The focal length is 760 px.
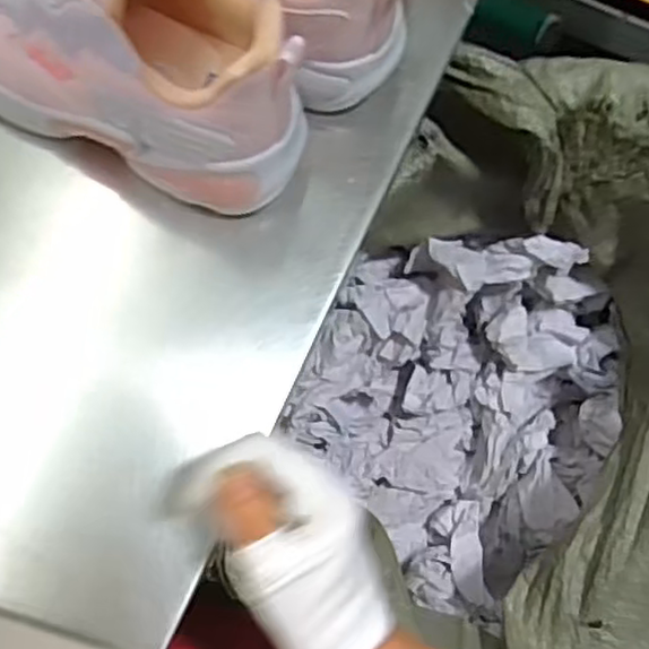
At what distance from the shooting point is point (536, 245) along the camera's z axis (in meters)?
0.723

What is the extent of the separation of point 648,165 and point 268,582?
0.491m

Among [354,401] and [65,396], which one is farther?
[65,396]

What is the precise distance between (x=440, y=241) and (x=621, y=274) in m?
0.175

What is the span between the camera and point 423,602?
73.4cm

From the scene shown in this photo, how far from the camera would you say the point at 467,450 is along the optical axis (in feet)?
2.778

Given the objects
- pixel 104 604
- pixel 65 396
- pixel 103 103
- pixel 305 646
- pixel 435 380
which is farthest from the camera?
pixel 65 396

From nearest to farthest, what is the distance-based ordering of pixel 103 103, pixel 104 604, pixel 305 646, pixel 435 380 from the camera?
pixel 305 646 → pixel 103 103 → pixel 104 604 → pixel 435 380

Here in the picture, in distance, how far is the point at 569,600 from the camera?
643 mm

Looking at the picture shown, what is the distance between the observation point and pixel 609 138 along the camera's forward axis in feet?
2.123

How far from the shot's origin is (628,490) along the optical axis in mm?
658

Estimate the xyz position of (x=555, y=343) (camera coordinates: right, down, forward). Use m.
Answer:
(0.231, 0.027, 0.807)

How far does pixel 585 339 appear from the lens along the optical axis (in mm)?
801

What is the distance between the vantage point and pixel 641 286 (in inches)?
29.09

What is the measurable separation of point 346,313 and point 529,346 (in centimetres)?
18.5

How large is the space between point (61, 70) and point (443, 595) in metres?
0.583

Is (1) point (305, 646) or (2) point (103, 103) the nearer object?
(1) point (305, 646)

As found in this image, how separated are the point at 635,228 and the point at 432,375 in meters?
0.227

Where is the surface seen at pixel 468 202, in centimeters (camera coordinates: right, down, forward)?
(12.5, -9.8, 72.8)

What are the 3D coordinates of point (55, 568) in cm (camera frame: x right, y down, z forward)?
(-27.3, 24.8, 71.9)

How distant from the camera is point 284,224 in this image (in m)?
0.418

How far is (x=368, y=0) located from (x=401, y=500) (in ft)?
1.789

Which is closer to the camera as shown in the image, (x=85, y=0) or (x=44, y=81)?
(x=85, y=0)
